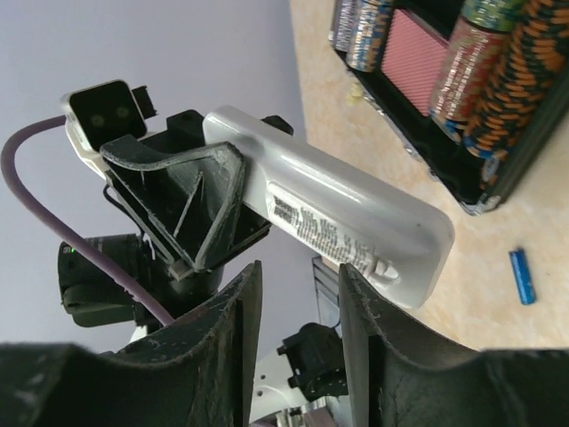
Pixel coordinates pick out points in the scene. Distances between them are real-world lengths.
Operator: How far do you reckon point [275, 50] is from point [60, 213]? No need to be exact. Spell it out.
Robot: Forty-eight centimetres.
Operator: For point [275, 50] and point [366, 69], which is farther from the camera?
Robot: Point [275, 50].
Operator: please estimate depth for point [60, 213]
No need to be exact. Spell it out.
Robot: Sixty-seven centimetres.
Operator: Point [309, 179] is how far from point [372, 237]? No need to be exact. Spell it out.
Robot: Four centimetres.
Operator: Of point [521, 92] and point [372, 237], which has the smaller depth?
Robot: Point [372, 237].
Operator: For this image, determine the depth of point [309, 179]. No need to be exact. Spell it out.
Robot: Sixteen centimetres.
